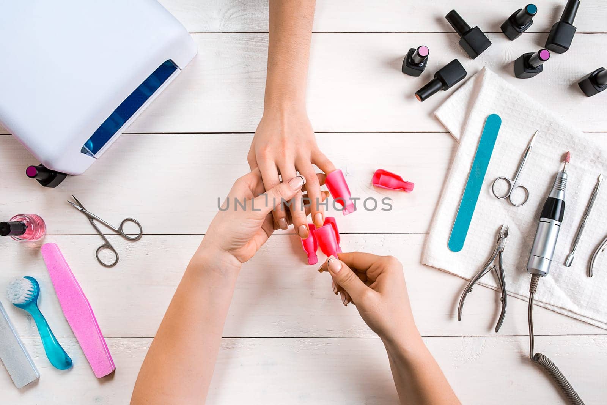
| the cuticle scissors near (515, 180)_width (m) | 0.041 |
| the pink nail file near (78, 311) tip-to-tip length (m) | 0.176 |
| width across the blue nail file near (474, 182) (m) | 0.017 |
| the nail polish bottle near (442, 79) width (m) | 0.025 |
